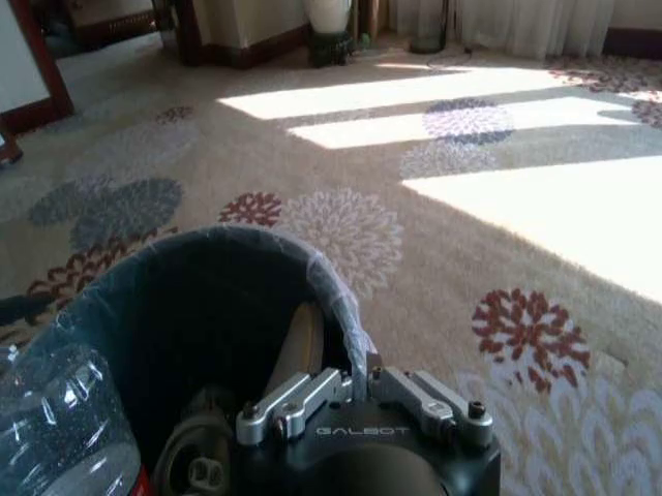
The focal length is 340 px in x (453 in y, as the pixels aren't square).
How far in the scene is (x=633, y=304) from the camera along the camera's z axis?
2.349 feet

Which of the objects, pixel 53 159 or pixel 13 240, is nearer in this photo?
pixel 13 240

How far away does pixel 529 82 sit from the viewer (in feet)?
5.159

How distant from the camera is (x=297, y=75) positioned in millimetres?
1986

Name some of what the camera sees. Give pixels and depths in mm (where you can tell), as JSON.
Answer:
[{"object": "bin", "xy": [208, 310], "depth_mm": 256}, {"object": "clear plastic bottle", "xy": [62, 414]}]

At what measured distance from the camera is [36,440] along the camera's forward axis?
0.614 feet

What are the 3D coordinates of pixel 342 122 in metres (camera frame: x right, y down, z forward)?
(0.029, -0.435, 1.485)

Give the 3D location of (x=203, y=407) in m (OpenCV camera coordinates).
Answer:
(-0.105, 0.090, 0.266)

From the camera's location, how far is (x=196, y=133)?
61.58 inches

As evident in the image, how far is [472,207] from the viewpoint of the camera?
3.252 ft

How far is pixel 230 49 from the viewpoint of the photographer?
2.244m

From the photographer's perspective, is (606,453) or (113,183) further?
(113,183)

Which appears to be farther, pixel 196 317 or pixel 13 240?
pixel 13 240

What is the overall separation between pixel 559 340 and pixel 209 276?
0.699 m

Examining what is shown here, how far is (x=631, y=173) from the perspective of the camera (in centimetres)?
102.0

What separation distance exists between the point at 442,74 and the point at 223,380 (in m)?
1.797

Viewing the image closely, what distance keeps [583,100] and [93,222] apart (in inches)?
74.95

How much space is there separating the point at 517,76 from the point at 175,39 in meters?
2.335
